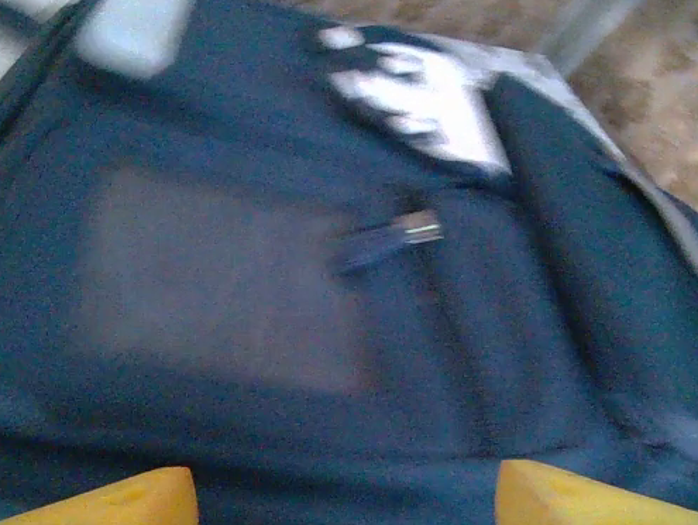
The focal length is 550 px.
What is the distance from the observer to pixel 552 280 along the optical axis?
195mm

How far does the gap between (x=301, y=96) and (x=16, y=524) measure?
0.19m

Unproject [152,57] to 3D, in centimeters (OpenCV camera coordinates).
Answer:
(-7.6, -7.9, 21.4)

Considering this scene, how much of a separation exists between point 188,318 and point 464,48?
0.58 metres

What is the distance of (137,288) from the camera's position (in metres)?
0.15

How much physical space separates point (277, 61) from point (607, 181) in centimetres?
16.9

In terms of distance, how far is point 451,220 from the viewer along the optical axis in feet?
0.66

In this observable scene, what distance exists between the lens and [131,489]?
0.08 meters

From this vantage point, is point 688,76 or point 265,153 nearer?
point 265,153

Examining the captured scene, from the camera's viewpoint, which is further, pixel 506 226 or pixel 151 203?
pixel 506 226

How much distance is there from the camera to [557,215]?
0.712 feet

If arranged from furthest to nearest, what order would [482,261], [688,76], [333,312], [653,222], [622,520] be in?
[688,76] > [653,222] > [482,261] > [333,312] > [622,520]

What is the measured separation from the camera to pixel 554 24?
0.75 meters

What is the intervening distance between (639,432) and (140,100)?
0.655 feet

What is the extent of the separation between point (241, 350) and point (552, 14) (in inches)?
28.89

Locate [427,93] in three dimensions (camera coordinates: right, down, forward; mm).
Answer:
(38, -82, 273)

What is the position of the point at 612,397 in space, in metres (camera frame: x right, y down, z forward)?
(0.084, 0.043, 0.173)

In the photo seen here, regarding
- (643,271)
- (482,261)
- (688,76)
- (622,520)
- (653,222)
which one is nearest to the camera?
(622,520)

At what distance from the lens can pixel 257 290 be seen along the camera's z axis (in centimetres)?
16.1

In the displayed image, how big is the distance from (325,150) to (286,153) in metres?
0.01

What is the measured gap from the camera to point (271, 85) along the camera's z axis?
9.04 inches

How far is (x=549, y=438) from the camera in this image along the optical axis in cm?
15.1

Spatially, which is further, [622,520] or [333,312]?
[333,312]
